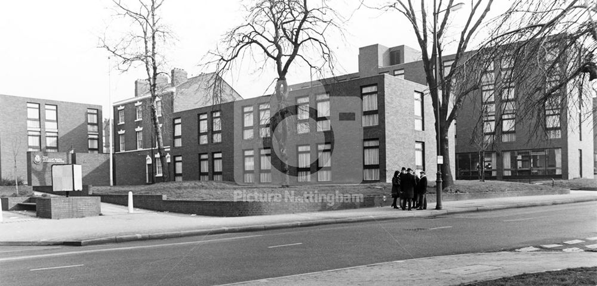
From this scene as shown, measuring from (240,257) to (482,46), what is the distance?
243 inches

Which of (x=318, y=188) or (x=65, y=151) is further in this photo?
(x=65, y=151)

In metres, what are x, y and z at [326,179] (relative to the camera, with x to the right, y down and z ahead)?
(1.96, 2.50, 32.19)

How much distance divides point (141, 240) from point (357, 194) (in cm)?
1165

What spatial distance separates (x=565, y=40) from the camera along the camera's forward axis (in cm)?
587

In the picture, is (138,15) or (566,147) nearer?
(138,15)

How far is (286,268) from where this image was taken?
8.21 meters

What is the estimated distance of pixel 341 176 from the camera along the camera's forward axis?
1241 inches

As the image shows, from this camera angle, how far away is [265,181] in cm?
3631

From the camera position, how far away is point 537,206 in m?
23.1

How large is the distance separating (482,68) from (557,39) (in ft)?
3.06

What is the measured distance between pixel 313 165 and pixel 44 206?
59.3 feet

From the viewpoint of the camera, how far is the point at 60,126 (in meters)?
53.9

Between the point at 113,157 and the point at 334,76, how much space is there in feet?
103

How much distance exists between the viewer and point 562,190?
32.5 meters

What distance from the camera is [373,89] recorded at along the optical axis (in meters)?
31.4

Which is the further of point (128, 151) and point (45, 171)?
point (128, 151)

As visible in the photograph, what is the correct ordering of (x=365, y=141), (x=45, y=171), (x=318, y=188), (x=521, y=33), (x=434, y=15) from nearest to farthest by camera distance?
(x=521, y=33), (x=434, y=15), (x=318, y=188), (x=365, y=141), (x=45, y=171)

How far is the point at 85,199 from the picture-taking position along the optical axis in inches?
776

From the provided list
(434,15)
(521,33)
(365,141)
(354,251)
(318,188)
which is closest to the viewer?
(521,33)

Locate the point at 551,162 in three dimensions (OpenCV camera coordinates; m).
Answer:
(25.24, 2.00, 46.50)

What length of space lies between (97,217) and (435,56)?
16.0 meters

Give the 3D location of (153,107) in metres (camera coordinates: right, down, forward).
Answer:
(-9.80, -2.40, 31.52)
